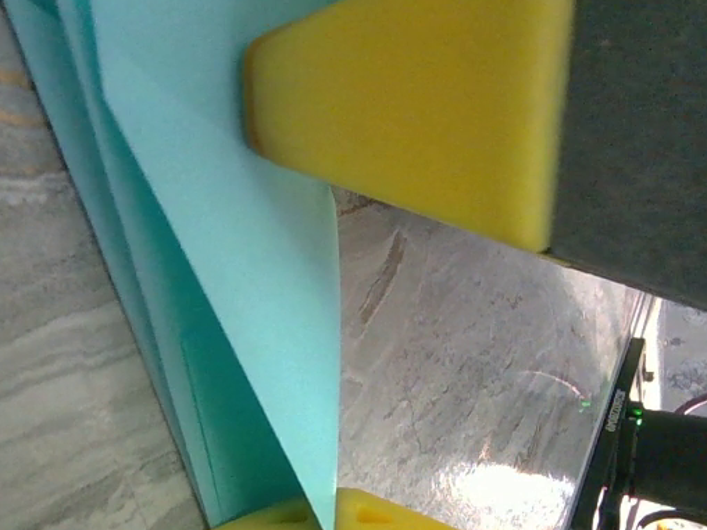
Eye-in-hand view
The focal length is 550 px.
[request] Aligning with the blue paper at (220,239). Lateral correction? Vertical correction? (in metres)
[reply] 0.015 to the left; 0.049 up
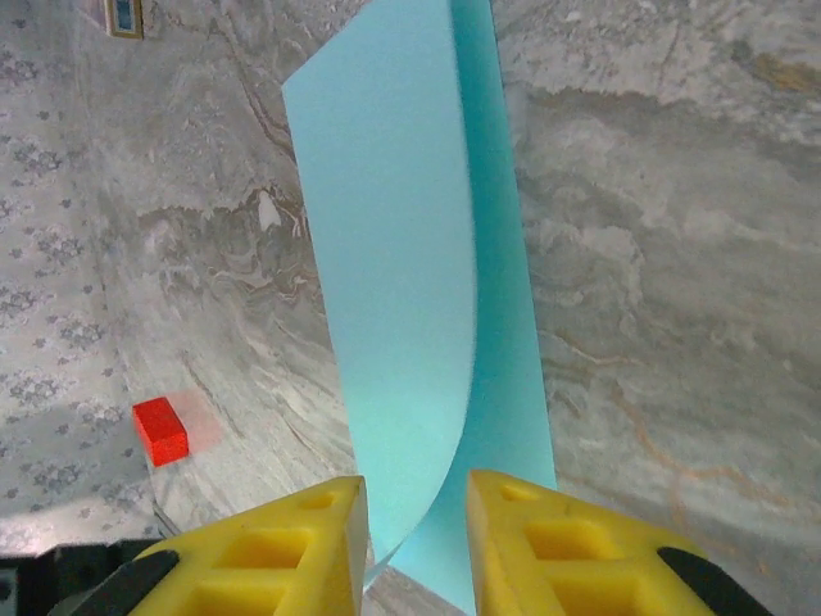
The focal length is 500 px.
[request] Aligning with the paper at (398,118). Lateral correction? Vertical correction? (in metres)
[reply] 0.005 to the left; 0.060 up
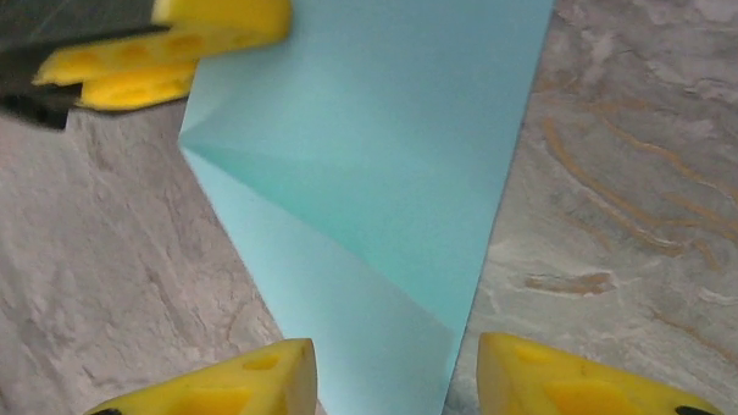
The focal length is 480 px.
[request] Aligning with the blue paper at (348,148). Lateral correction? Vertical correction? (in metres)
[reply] 0.014 to the left; 0.019 up
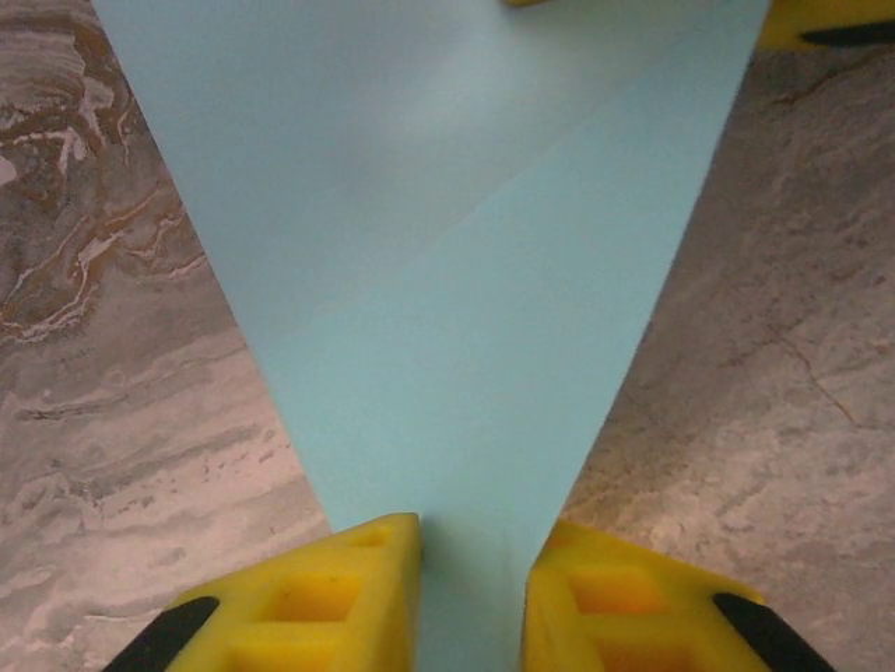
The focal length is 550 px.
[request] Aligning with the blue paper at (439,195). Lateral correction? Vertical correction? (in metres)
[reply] 0.004 to the left; 0.052 up
